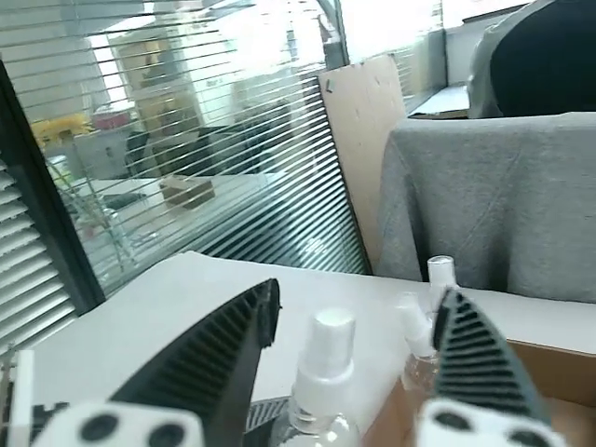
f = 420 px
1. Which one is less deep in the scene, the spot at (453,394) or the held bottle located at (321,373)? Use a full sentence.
When the spot at (453,394) and the held bottle located at (321,373) are compared by distance to the camera, the closer is the spot at (453,394).
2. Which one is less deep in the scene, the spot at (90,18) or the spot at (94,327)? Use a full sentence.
Of the spot at (94,327) and the spot at (90,18), the one nearer the lens is the spot at (94,327).
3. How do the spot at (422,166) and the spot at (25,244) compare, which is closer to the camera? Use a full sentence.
Of the spot at (422,166) and the spot at (25,244), the one in front from the camera's view is the spot at (422,166).
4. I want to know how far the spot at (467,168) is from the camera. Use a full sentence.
The estimated depth of the spot at (467,168) from the camera is 49.7 centimeters.
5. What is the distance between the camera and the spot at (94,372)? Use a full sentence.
From where the picture was taken, the spot at (94,372) is about 55.9 centimeters away.
